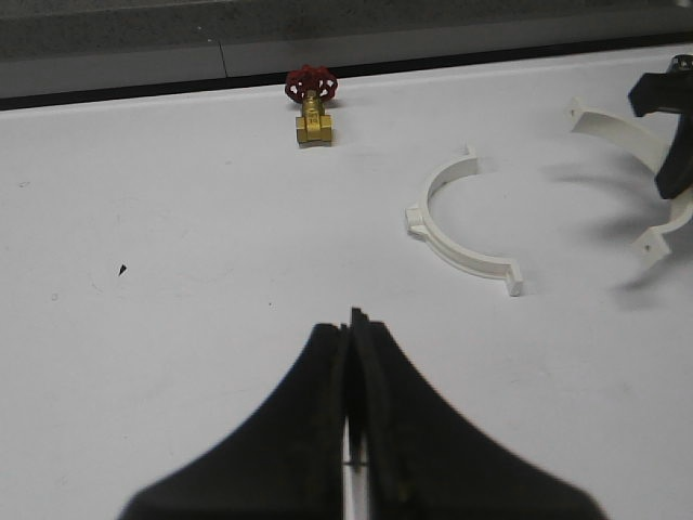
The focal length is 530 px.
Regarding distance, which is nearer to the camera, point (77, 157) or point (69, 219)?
point (69, 219)

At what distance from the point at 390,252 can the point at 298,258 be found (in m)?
0.074

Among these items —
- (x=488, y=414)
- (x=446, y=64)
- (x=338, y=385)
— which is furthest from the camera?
(x=446, y=64)

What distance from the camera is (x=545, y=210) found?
0.446m

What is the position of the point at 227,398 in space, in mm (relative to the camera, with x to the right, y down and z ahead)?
(-78, 106, 350)

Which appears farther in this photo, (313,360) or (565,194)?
(565,194)

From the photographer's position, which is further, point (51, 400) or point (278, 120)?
point (278, 120)

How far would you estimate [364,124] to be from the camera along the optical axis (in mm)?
527

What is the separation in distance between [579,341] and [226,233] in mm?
280

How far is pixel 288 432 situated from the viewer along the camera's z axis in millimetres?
75

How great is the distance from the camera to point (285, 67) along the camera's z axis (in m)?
0.570

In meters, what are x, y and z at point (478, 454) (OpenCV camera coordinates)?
(0.017, 0.029, 0.070)

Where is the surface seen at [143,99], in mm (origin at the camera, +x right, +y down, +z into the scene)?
(-214, -144, 561)

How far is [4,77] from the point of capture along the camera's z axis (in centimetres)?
53.2

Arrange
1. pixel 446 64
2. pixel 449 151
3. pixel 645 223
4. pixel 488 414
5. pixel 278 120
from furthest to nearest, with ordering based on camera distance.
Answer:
pixel 446 64
pixel 278 120
pixel 449 151
pixel 645 223
pixel 488 414

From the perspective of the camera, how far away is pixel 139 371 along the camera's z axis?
36.4cm

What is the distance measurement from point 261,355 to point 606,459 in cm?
22.5

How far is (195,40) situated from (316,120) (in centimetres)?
15.0

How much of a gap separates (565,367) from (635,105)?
174mm

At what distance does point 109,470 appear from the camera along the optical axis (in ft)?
1.060

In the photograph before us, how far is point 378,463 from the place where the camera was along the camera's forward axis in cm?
7.1

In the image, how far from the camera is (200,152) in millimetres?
505

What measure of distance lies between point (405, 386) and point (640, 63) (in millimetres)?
609
